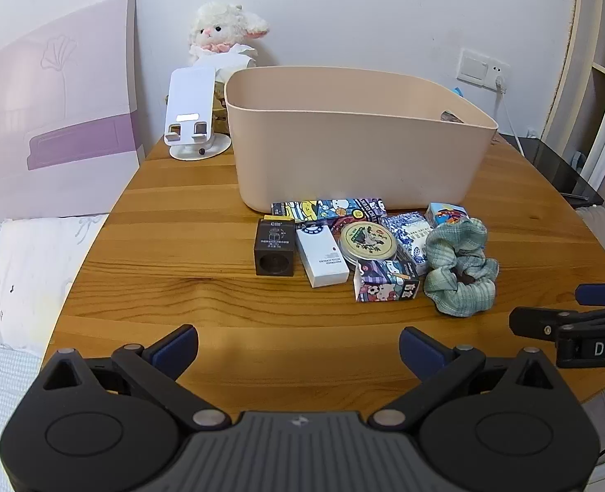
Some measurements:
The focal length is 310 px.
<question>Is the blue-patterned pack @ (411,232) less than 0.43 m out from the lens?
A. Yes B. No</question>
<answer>A</answer>
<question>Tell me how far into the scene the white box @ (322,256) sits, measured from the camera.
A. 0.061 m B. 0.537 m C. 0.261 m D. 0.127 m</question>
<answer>C</answer>
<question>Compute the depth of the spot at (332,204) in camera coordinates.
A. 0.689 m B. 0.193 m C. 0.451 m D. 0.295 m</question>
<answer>D</answer>
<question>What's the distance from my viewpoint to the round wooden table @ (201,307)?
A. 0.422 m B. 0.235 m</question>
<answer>B</answer>
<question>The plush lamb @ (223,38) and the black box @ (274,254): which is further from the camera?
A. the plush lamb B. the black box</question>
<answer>A</answer>
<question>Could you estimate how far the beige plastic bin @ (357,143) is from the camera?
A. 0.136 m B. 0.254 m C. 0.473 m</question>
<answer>B</answer>
